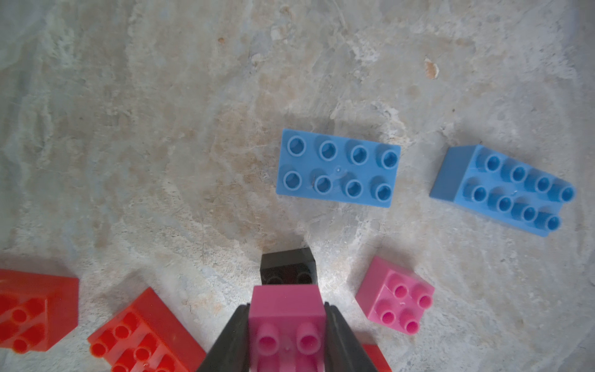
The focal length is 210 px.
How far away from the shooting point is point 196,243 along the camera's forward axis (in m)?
0.120

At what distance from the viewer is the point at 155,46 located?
0.104m

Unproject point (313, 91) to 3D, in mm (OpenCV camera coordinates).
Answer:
(13, -52, 112)

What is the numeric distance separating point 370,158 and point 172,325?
0.143m

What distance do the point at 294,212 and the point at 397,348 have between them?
0.115 metres

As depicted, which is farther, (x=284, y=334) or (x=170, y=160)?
(x=170, y=160)

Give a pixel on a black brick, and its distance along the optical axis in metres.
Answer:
(287, 265), 0.113 metres

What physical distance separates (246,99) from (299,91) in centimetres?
2.9

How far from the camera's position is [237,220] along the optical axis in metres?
0.120

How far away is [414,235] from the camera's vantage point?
0.424 feet

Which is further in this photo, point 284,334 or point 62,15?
point 62,15

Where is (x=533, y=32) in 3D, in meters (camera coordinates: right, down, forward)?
(0.134, -0.083, 0.114)

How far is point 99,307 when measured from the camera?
0.401 ft

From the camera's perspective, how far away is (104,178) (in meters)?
0.112

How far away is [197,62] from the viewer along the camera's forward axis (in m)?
0.106

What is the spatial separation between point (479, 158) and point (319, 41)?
10.0 cm

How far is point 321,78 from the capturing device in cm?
11.1
